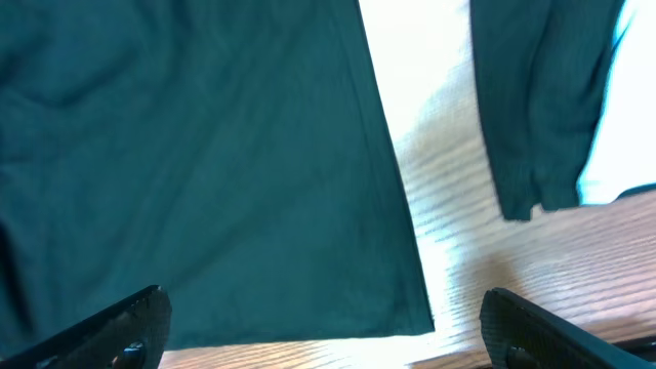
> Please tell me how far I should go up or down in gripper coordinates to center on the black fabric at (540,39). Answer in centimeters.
6.7 cm up
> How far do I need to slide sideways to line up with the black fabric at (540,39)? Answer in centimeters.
14.5 cm to the right
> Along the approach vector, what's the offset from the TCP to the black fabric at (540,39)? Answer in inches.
6.8 in
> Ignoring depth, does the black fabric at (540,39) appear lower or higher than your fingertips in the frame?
higher
